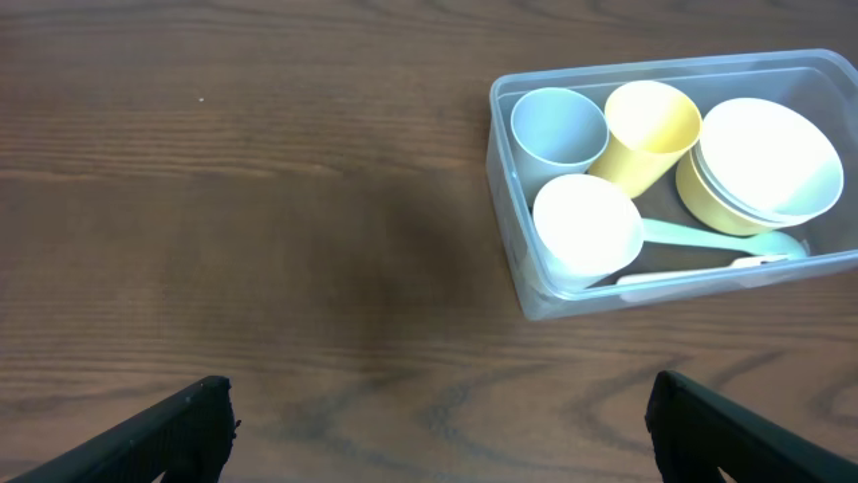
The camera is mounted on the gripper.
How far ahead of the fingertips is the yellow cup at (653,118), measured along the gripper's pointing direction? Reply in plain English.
Along where the gripper points, the separation between its tips and the yellow cup at (653,118) is 12.0 inches.
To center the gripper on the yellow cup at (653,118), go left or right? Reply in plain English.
From the hand's current position, the yellow cup at (653,118) is to the right.
